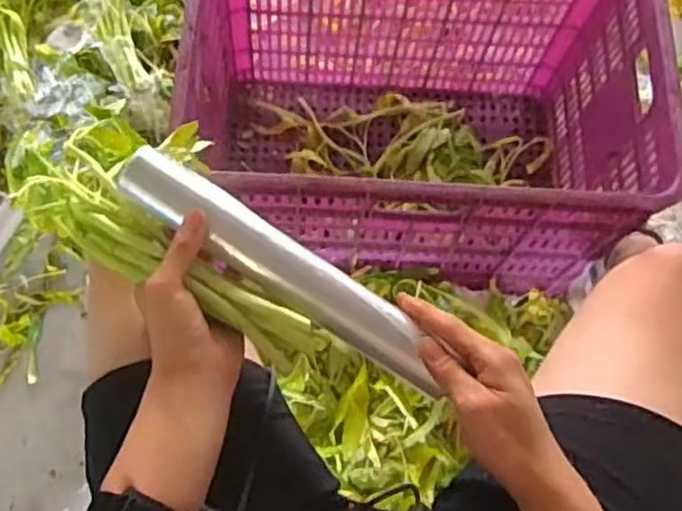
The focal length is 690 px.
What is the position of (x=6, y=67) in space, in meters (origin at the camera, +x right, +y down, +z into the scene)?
(-0.587, -0.329, 1.164)

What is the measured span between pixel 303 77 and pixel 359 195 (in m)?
0.50

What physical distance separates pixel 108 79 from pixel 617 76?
2.787ft

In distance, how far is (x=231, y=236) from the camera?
0.53 meters

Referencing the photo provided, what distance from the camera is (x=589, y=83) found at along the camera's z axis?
1114mm

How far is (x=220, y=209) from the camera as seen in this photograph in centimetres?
52.1

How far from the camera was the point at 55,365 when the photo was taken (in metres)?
1.08

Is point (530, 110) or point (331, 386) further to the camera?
point (530, 110)

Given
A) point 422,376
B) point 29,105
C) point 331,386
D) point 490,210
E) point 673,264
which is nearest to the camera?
point 422,376

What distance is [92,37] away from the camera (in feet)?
4.00

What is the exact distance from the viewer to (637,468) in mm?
564

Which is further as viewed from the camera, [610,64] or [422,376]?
[610,64]

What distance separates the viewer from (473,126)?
1.26 metres

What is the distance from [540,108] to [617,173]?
0.31 meters

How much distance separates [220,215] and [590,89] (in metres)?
0.79

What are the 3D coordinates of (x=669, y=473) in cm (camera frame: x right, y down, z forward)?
(25.4, 17.1, 56.1)

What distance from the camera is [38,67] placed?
1.18 meters

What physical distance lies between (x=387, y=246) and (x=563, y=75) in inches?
18.57

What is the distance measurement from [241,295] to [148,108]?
807 mm

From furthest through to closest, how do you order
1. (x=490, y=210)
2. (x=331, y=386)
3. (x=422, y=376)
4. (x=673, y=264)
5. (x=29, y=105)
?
(x=29, y=105) → (x=331, y=386) → (x=490, y=210) → (x=673, y=264) → (x=422, y=376)

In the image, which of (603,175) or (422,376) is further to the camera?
(603,175)

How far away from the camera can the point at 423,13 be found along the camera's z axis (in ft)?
3.69

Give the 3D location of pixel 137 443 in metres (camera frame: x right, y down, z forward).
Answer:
(-0.142, 0.131, 0.465)
